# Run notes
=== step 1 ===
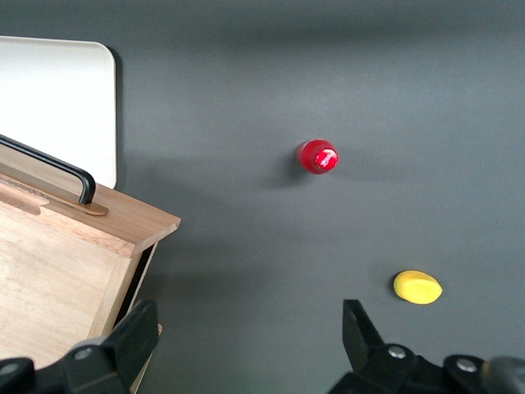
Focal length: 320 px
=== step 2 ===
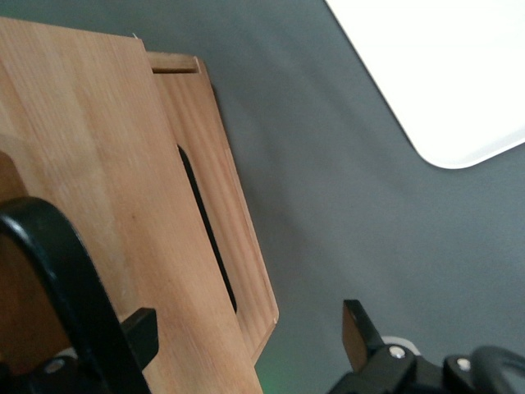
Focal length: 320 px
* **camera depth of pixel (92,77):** 16 cm
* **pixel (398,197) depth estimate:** 32 cm
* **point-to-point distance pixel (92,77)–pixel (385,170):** 26 cm
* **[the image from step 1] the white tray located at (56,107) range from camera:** 56 cm
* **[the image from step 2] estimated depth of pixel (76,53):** 16 cm
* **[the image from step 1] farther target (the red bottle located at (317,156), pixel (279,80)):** Pixel (279,80)
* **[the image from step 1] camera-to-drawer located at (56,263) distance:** 39 cm
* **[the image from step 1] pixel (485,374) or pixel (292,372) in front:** Pixel (485,374)
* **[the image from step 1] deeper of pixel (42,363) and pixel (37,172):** Pixel (42,363)
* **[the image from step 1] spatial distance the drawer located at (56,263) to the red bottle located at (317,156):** 35 cm
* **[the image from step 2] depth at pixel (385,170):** 31 cm
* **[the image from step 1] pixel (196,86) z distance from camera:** 56 cm
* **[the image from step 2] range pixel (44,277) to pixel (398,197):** 31 cm
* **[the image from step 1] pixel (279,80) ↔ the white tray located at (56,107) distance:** 40 cm
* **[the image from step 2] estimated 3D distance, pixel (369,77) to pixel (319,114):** 6 cm
